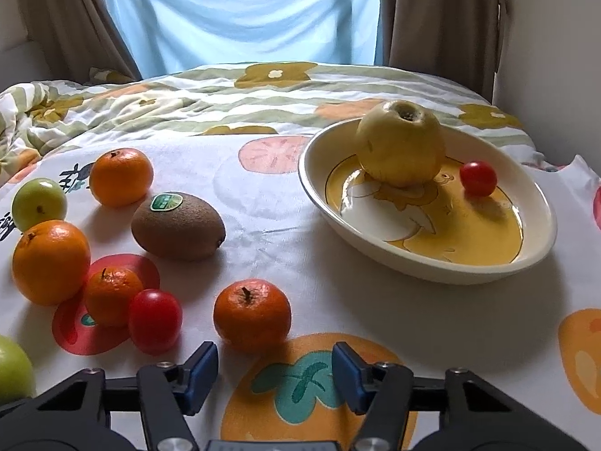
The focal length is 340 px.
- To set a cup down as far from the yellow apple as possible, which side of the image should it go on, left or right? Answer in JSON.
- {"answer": "left"}
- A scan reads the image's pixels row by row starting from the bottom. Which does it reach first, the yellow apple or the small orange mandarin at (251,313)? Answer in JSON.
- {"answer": "the small orange mandarin"}
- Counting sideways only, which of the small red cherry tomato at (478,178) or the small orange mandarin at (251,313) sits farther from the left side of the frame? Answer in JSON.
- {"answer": "the small red cherry tomato"}
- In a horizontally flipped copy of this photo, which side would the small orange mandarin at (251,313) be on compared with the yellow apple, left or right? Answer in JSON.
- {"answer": "right"}
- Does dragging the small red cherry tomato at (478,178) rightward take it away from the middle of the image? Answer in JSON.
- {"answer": "yes"}
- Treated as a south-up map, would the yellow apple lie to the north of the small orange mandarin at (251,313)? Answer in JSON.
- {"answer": "no"}
